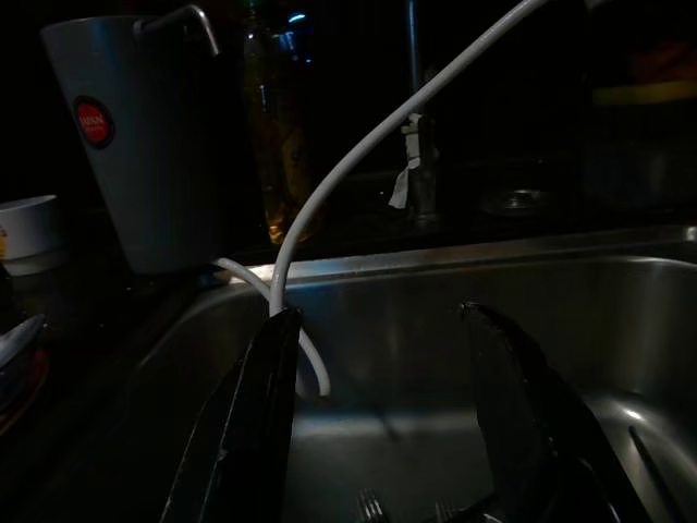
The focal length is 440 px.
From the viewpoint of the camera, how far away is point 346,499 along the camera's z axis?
0.445 meters

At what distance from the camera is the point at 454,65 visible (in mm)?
354

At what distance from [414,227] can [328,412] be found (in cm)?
23.9

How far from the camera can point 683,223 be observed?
44.1cm

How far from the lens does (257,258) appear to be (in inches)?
19.63

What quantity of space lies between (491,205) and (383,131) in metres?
0.202

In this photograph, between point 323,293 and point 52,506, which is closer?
point 52,506

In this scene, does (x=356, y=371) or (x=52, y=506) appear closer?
(x=52, y=506)

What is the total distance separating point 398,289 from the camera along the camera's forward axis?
466mm

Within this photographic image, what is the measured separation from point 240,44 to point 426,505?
0.501 metres

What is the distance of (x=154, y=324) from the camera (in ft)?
1.335

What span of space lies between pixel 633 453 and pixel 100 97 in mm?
612

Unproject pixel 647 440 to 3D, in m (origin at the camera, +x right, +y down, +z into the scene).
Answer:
(0.298, 0.191, 0.436)

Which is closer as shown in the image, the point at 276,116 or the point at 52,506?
the point at 52,506

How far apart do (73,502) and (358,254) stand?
1.054 feet

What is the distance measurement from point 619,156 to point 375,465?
41.9 cm

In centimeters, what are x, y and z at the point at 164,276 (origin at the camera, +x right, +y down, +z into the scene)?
(-20.0, 2.7, 47.2)

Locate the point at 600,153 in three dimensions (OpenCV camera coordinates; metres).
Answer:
(0.272, -0.106, 0.474)

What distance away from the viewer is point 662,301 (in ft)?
1.365

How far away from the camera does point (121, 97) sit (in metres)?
0.401

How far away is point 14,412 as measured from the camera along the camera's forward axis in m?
0.272
